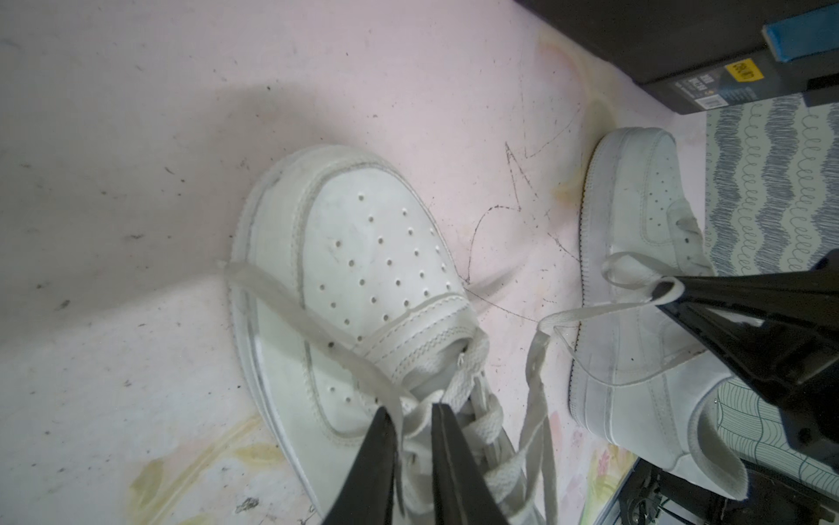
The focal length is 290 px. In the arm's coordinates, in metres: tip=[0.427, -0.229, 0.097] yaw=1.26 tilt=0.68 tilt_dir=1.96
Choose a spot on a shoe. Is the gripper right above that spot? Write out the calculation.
Shoe: pixel (356, 329)
Spot straight below the gripper: (414, 422)
Error right in the picture: about -0.011 m
Error up in the picture: about 0.025 m
Picture right, in the arm's axes = (cos(yaw), sin(yaw)) = (cos(1.26), sin(1.26)) = (0.306, 0.952)
Picture up, in the arm's axes = (-sin(yaw), cos(yaw)) = (-0.952, 0.306)
Move = error right * picture right + error up * picture up = -0.011 * (0.306, 0.952) + 0.025 * (-0.952, 0.306) = (-0.027, -0.003) m
Target = tip + move = (0.427, -0.229) + (-0.027, -0.003) = (0.400, -0.232) m
Length of the move = sqrt((-0.027)^2 + (-0.003)^2) = 0.027 m
Lined up (within 0.02 m)? 0.027 >= 0.02, so no
